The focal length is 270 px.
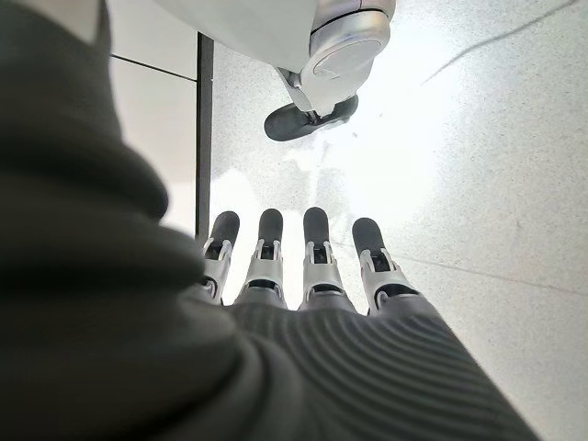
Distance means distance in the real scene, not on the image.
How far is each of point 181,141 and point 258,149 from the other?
15.7 cm

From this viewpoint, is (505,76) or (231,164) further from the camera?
(231,164)

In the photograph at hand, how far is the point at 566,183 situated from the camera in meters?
0.413

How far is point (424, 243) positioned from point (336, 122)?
0.280 metres

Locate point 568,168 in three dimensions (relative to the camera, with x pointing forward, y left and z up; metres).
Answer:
(0.407, -0.454, 0.082)

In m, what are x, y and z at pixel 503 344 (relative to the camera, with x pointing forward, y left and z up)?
(0.504, -0.433, -0.229)

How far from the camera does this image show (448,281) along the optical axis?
51.1cm

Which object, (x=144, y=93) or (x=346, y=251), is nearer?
(x=144, y=93)

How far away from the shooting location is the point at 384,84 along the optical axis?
468mm

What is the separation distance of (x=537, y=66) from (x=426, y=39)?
163 millimetres

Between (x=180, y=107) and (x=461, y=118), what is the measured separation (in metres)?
0.469

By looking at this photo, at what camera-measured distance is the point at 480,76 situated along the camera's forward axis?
0.420 m

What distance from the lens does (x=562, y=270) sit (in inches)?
17.39

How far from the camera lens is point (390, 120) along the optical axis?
0.480 m

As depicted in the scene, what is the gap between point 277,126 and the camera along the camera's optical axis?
1.741 ft

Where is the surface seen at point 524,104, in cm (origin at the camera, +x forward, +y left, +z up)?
(40.9, -38.5, 17.9)

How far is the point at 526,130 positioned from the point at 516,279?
25.0 cm

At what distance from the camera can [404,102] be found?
466mm

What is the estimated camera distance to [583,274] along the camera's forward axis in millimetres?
431

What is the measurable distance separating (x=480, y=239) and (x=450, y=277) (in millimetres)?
85
